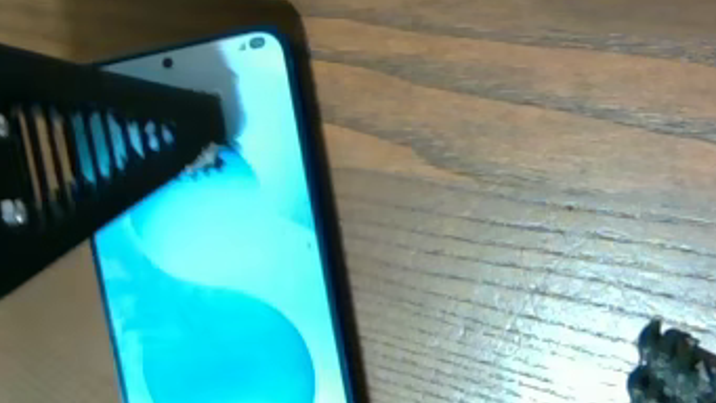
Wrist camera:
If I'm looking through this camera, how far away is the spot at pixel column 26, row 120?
Around 16.4 centimeters.
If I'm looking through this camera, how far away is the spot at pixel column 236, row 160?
Around 20.1 centimeters.
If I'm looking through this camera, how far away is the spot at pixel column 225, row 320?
Around 21.3 centimeters.
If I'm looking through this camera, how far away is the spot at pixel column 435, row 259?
Around 18.6 centimeters.
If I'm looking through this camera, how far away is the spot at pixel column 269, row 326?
Around 20.8 centimeters.
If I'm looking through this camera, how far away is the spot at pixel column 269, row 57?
Around 19.1 centimeters.
